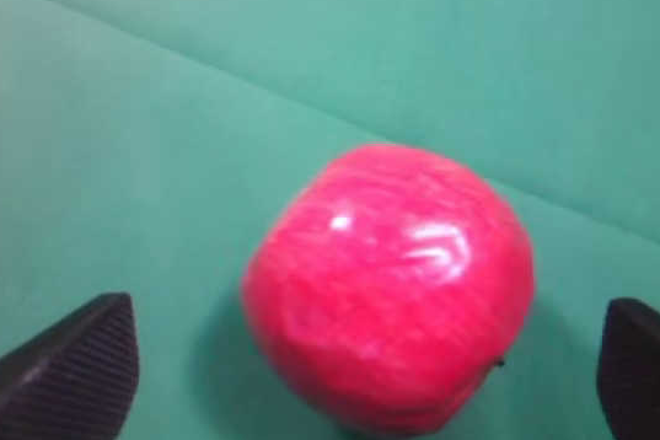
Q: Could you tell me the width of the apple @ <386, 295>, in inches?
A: From the image, the width of the apple @ <386, 295> is estimated at 2.5 in.
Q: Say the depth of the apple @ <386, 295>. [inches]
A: Measured from the camera, the apple @ <386, 295> is 5.4 in away.
